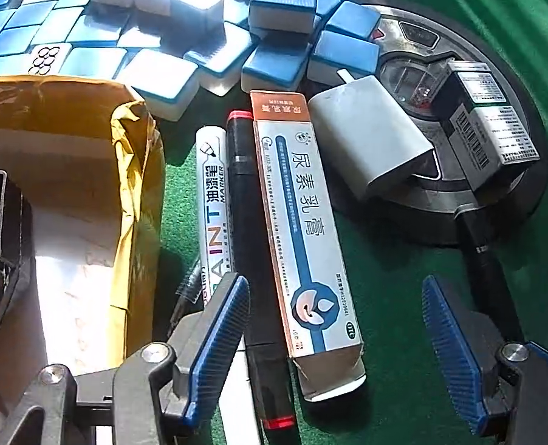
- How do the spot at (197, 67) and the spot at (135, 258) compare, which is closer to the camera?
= spot at (135, 258)
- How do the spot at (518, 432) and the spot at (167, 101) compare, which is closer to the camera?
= spot at (518, 432)
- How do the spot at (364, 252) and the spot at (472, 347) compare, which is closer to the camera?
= spot at (472, 347)
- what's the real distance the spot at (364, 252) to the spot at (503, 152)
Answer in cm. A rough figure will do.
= 9
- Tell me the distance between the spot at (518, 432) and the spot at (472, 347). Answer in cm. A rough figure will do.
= 3
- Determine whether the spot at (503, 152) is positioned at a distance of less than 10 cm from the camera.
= no
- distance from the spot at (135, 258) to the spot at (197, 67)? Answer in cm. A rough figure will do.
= 13
